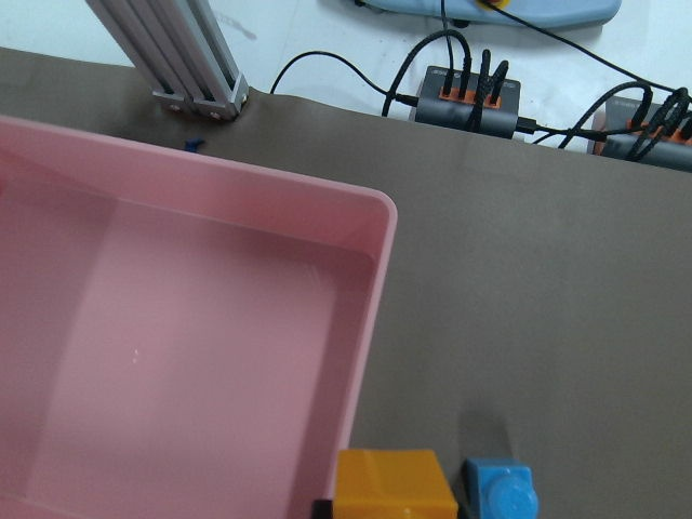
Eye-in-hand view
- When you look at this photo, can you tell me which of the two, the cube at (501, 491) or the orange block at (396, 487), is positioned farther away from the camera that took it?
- The cube.
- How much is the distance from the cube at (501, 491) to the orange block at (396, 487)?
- About 171 mm.
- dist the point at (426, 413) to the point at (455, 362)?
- About 40 mm.
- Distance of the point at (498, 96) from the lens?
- About 471 mm.
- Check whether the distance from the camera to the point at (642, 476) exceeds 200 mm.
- Yep.
